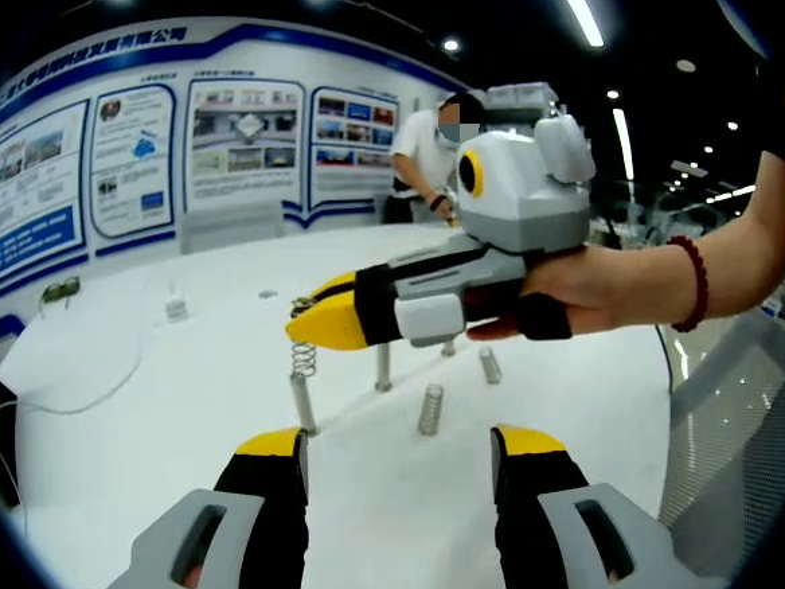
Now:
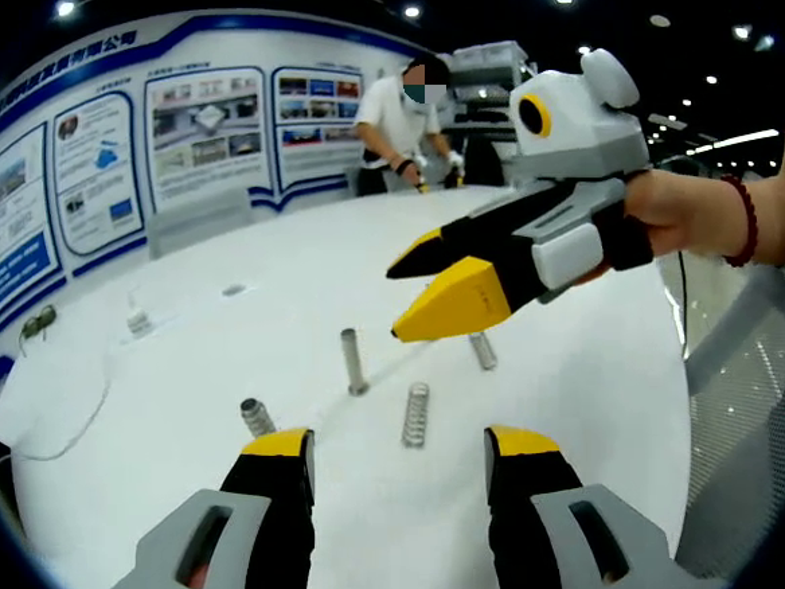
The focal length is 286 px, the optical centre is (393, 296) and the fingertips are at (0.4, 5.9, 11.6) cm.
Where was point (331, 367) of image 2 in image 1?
[362, 366]
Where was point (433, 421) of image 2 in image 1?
[445, 417]
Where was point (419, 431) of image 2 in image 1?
[434, 422]
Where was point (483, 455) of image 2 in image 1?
[489, 453]
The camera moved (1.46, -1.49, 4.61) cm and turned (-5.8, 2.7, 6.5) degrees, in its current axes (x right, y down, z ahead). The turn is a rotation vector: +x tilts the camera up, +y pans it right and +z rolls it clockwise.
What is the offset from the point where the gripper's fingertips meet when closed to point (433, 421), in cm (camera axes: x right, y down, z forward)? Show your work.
Match in image 1: (445, 417)
Lens distortion: small
With the camera's turn undone = (445, 417) rotated by (5.8, -2.7, -6.5) degrees = (441, 378)
Disparity in y = 378 - 421 = -43 px
Pixels from centre = 378 - 296 = 82 px
Depth = (focal length * move down - pixels from centre * move ahead) / disparity = (286 * (-1.49) - 82 * 4.61) / (-43) = (-426.14 - 378.02) / (-43) = -804.16 / (-43) = 18.7 cm
Right of the camera: about 2.8 cm
Down from the camera: about 8.8 cm
From the fingertips = (right, down, depth) - fingertips = (2.8, 8.8, 18.7) - (0.4, 5.9, 11.6) = (2.4, 2.9, 7.1) cm
Is that point where the fingertips would close? no
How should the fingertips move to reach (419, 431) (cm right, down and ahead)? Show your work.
Match in image 1: (434, 422)
Lens distortion: small
With the camera's turn undone = (434, 422) rotated by (5.8, -2.7, -6.5) degrees = (431, 384)
Disparity in y = 384 - 431 = -47 px
Pixels from centre = 384 - 296 = 88 px
Depth = (focal length * move down - pixels from centre * move ahead) / disparity = (286 * (-1.49) - 88 * 4.61) / (-47) = (-426.14 - 405.68) / (-47) = -831.82 / (-47) = 17.7 cm
Right of the camera: about 1.7 cm
Down from the camera: about 9.1 cm
From the fingertips = (right, down, depth) - fingertips = (1.7, 9.1, 17.7) - (0.4, 5.9, 11.6) = (1.3, 3.2, 6.1) cm
Is that point where the fingertips would close? no
